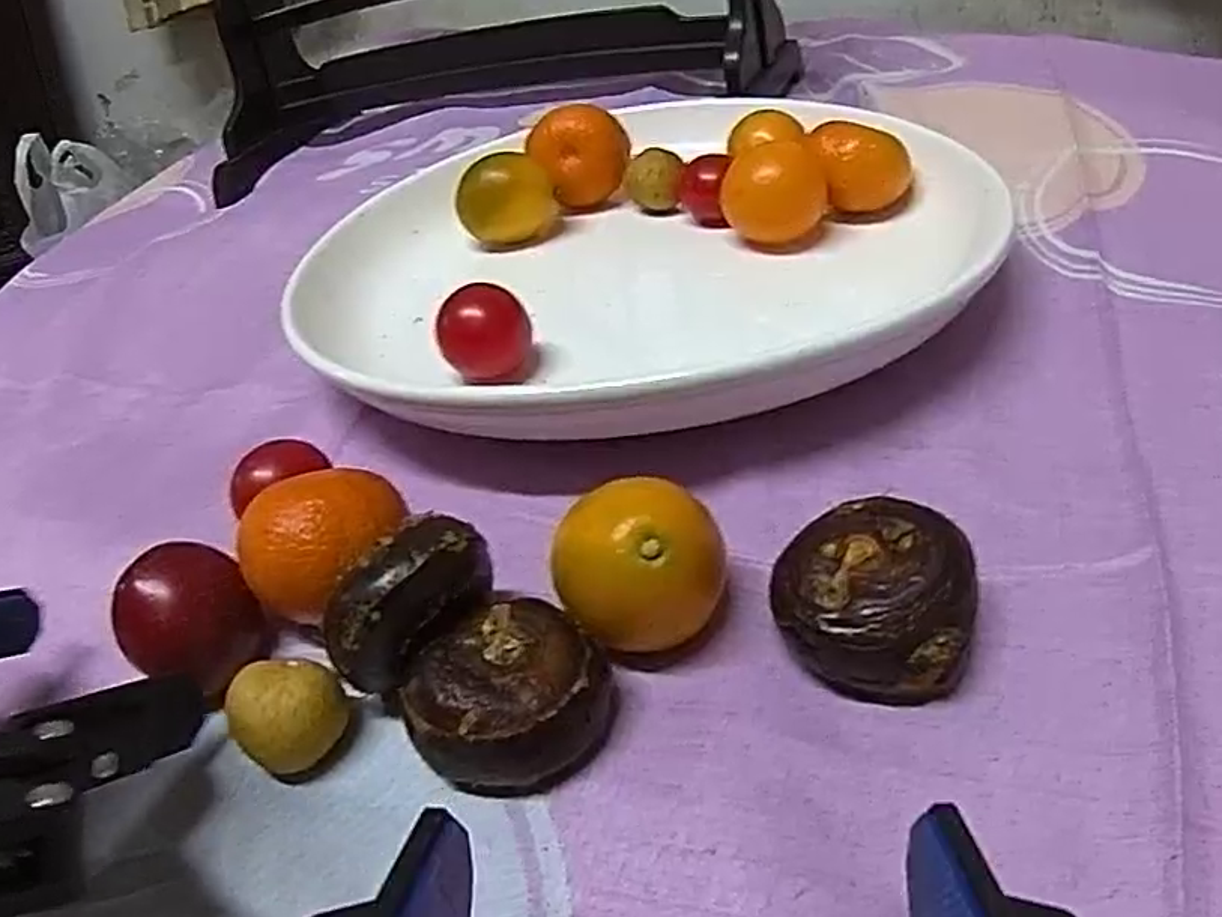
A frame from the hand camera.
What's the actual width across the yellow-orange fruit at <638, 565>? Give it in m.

roughly 0.038 m

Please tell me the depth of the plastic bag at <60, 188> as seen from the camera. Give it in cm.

Around 94.8 cm.

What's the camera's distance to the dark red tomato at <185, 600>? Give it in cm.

That's 19.6 cm.

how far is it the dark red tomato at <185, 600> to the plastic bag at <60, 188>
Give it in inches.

That's roughly 46.8 in.

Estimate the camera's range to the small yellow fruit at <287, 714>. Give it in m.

About 0.181 m.

